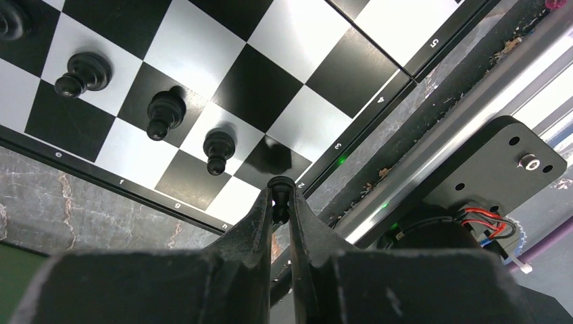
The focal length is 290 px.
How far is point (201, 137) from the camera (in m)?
0.145
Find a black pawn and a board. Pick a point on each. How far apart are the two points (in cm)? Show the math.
Black pawn: pixel (217, 145), depth ≈ 14.0 cm
Board: pixel (283, 77), depth ≈ 13.2 cm
Difference in the image plane ≈ 4.4 cm
Depth difference = 14.0 - 13.2 = 0.8 cm
Straight-line distance = sqrt(difference in the image plane^2 + depth difference^2) = sqrt(4.4^2 + 0.8^2) = 4.5 cm
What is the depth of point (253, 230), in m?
0.092
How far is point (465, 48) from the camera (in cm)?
14.8
